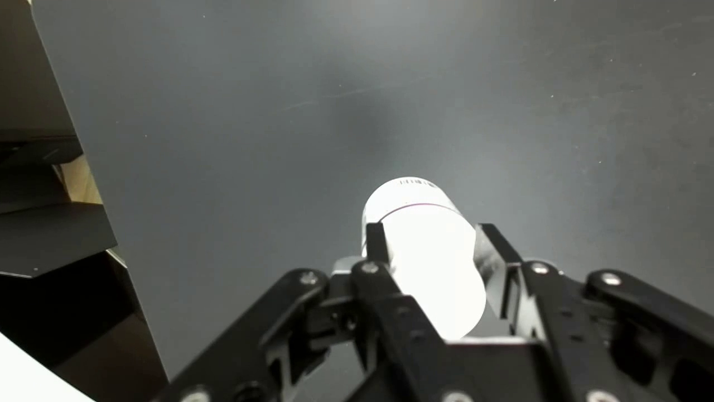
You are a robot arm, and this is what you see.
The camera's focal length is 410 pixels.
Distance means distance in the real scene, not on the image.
**Question:** I'm wondering how far point (402, 343) is from point (402, 267).
**Answer:** About 7.9 cm, straight-line.

**Question:** I'm wondering how far point (42, 97) is from point (239, 135).
**Answer:** About 95.7 cm, straight-line.

**Question:** I'm wondering how far point (104, 105) is from point (24, 250).
**Answer:** About 52.5 cm, straight-line.

**Question:** distance from camera to point (104, 105)?
**Answer:** Somewhere near 50.7 cm.

**Question:** Is point (24, 250) further back in the scene than point (48, 216)? Answer yes or no.
**Answer:** no

**Question:** Which has the larger depth value, point (402, 267) or point (42, 97)?
**Answer:** point (42, 97)

**Question:** Range to point (239, 135)?
**Answer:** I'd estimate 49.3 cm.

**Question:** Find the distance between point (402, 343) and the camera.
**Answer:** About 8.6 cm.

